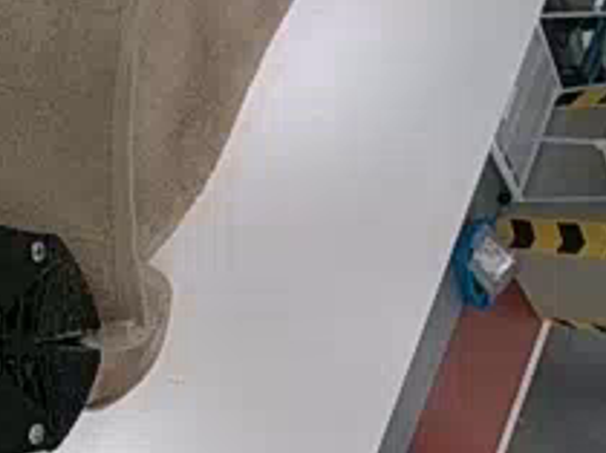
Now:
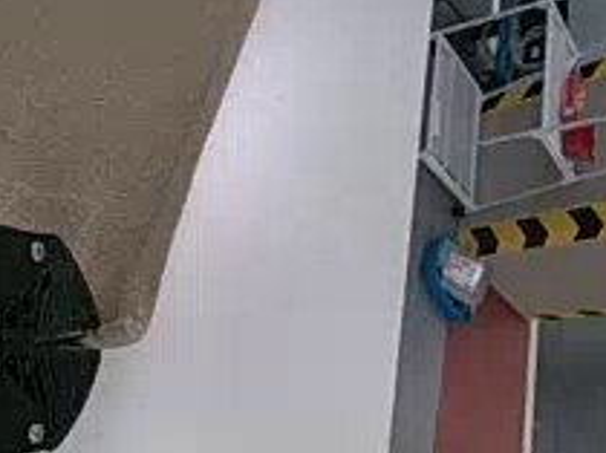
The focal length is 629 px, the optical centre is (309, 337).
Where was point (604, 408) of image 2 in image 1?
[589, 420]
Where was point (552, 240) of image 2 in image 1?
[586, 251]
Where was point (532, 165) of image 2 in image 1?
[588, 173]
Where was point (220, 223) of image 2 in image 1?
[303, 204]
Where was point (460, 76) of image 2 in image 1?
[543, 66]
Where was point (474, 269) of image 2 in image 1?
[504, 259]
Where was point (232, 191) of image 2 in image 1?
[319, 178]
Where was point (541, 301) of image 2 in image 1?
[558, 306]
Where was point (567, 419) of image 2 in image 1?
[550, 422]
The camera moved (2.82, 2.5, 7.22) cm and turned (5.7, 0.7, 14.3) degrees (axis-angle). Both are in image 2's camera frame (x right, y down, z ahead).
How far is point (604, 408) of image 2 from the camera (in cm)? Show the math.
Same point in image 1: (589, 420)
Lens distortion: small
Without the rotation = (589, 420) rotated by (-5.7, -0.7, -14.3) degrees = (603, 411)
Shift in y = 411 - 408 = 3 px, too small to triangulate
Depth by eye ~ 407.3 cm
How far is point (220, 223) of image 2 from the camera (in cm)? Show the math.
Same point in image 1: (303, 204)
Lens distortion: small
Without the rotation = (303, 204) rotated by (-5.7, -0.7, -14.3) degrees = (271, 274)
Shift in x = 271 - 220 = 51 px
Pixels from centre = 271 - 309 = -38 px
Depth = (focal length * move right - pixels from centre * move ahead) / shift = (629 * 2.82 - (-38) * 7.22) / 51 = (1773.78 - (-274.36)) / 51 = 2048.14 / 51 = 40.2 cm
